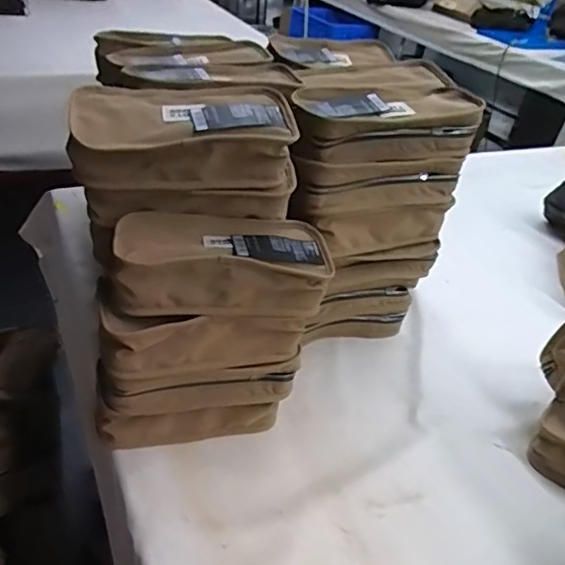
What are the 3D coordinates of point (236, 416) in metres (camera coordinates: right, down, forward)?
(-0.047, 0.137, 0.542)

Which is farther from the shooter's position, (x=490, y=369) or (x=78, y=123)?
(x=490, y=369)

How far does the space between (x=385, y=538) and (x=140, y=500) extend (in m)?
0.225

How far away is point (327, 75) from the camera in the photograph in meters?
0.662

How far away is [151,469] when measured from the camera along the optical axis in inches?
19.57

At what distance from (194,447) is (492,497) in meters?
0.299

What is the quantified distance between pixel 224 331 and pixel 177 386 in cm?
7.0

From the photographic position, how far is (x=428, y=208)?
61.3 cm

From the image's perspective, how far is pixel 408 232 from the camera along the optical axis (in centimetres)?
62.6

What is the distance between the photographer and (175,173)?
1.533 ft

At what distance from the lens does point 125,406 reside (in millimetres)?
487

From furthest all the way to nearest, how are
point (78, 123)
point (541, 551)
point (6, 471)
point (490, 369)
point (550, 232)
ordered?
point (550, 232) → point (6, 471) → point (490, 369) → point (541, 551) → point (78, 123)

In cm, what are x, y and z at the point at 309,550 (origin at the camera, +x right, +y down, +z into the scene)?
(2.4, 23.2, 46.0)

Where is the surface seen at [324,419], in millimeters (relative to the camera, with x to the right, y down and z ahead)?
(45, 149, 583)

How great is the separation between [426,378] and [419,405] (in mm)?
49

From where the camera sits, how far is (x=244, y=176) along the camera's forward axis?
0.479 metres

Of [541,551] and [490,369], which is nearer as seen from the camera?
[541,551]

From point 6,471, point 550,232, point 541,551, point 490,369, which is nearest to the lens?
point 541,551

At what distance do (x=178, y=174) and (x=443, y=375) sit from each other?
1.337 feet

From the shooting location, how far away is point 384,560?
1.536ft

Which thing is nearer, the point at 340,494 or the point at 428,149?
the point at 340,494

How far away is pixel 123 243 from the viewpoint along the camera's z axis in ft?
1.478

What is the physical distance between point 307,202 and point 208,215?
10.2cm
